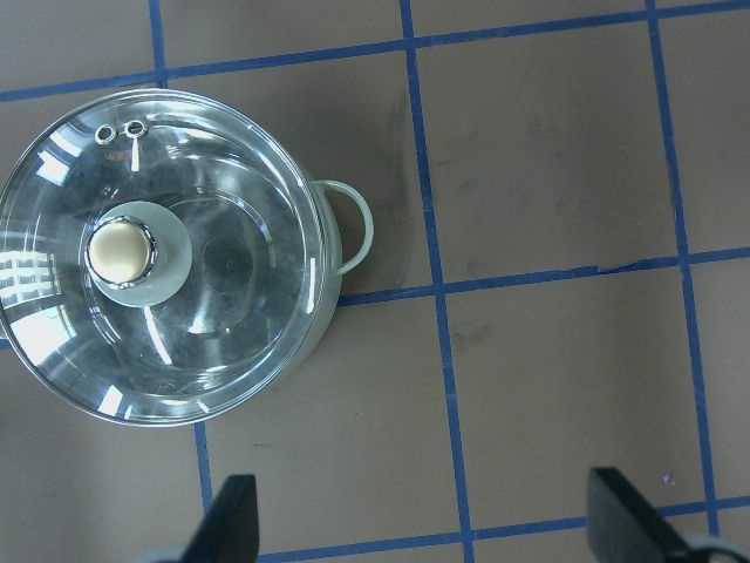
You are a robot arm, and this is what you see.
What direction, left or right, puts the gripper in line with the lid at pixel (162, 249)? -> left
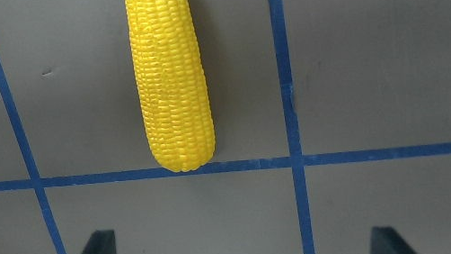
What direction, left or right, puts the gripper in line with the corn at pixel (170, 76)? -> left
